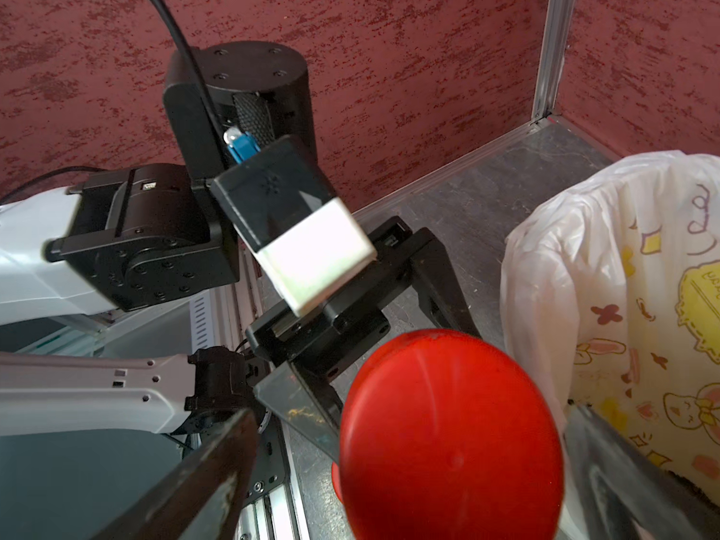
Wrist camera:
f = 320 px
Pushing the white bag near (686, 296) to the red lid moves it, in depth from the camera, closer
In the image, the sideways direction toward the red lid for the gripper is right.
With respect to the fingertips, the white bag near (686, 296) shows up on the right side of the frame.
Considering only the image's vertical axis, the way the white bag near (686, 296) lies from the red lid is up.
